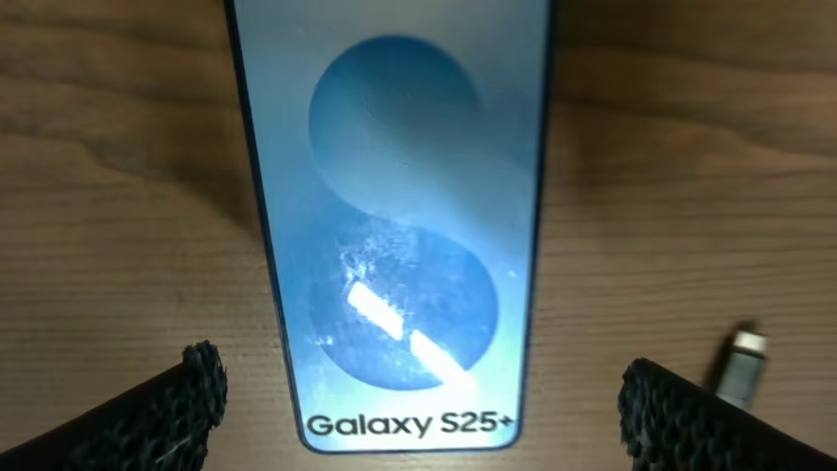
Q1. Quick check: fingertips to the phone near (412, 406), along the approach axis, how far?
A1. About 2.7 cm.

